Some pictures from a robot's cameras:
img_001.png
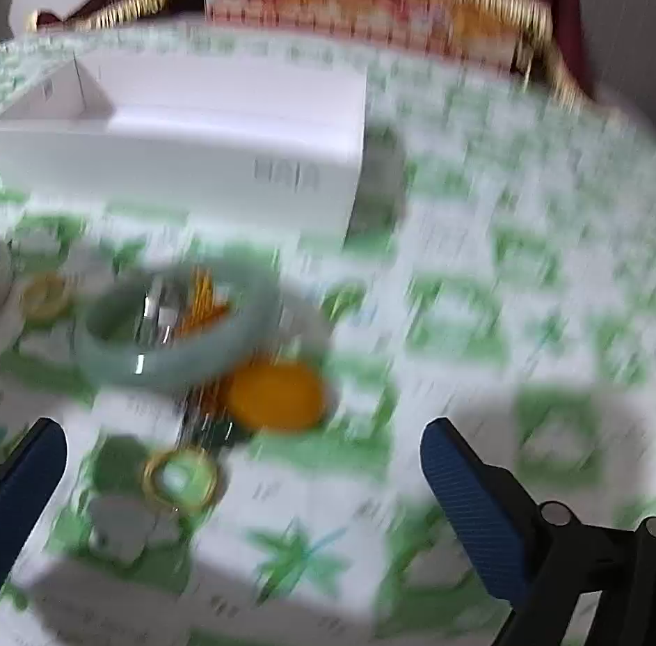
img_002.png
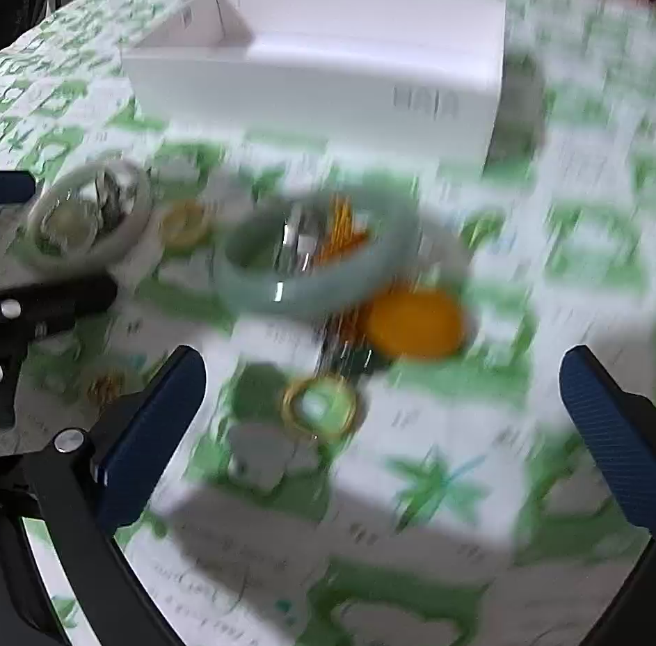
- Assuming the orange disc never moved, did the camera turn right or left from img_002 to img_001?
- right
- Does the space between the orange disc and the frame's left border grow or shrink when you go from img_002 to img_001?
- shrink
